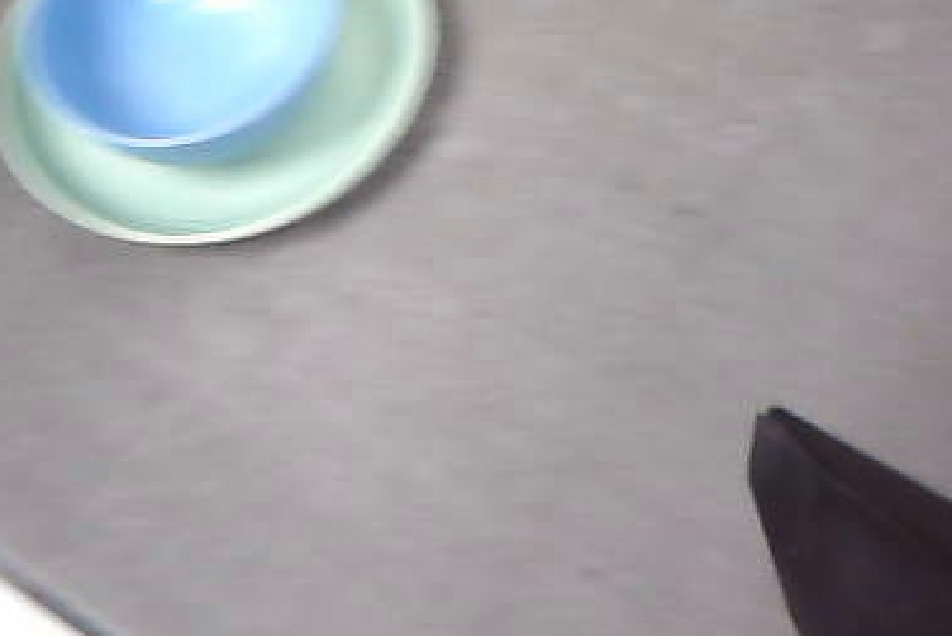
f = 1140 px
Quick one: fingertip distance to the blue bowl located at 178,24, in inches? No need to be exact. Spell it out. seventeen inches
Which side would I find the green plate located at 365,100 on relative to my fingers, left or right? right
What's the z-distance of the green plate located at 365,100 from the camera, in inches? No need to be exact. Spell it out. twenty inches
